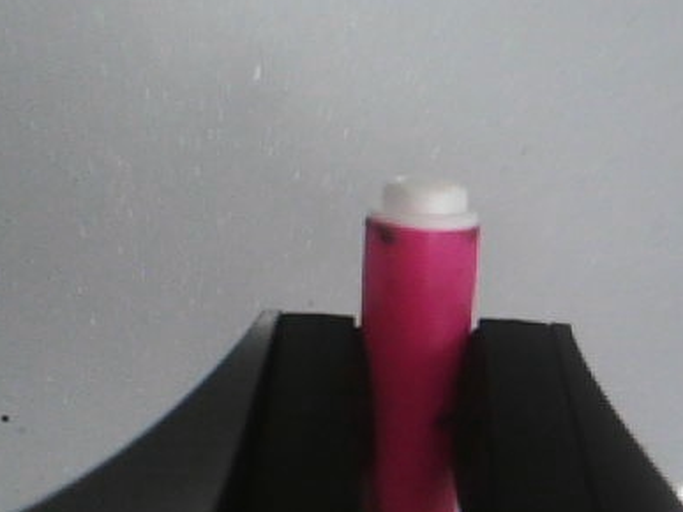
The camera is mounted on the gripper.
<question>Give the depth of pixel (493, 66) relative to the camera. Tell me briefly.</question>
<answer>In this image, the depth of pixel (493, 66) is roughly 190 mm.</answer>
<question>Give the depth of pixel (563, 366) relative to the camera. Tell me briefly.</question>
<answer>In this image, the depth of pixel (563, 366) is roughly 104 mm.</answer>
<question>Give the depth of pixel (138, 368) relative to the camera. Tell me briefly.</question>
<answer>In this image, the depth of pixel (138, 368) is roughly 198 mm.</answer>
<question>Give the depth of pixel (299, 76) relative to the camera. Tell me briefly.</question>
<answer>In this image, the depth of pixel (299, 76) is roughly 193 mm.</answer>
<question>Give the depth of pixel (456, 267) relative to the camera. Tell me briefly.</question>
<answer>In this image, the depth of pixel (456, 267) is roughly 107 mm.</answer>
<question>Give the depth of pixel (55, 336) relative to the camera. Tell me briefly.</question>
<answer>In this image, the depth of pixel (55, 336) is roughly 199 mm.</answer>
